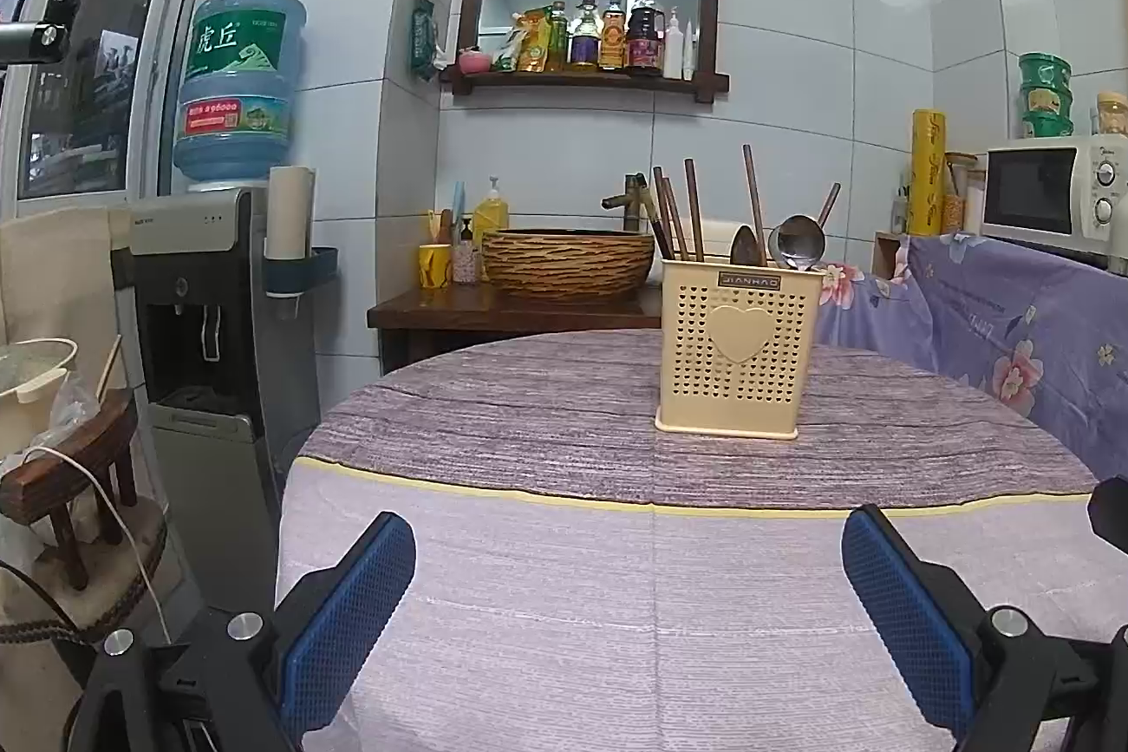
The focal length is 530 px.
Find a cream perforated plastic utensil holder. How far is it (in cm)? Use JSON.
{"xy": [736, 329], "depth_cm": 44.6}
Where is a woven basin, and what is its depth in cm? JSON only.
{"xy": [533, 262], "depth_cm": 101.3}
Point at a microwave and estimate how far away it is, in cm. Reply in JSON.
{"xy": [1049, 192], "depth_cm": 82.4}
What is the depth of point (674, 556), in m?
0.301
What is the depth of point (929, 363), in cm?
106.3
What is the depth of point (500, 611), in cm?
24.6
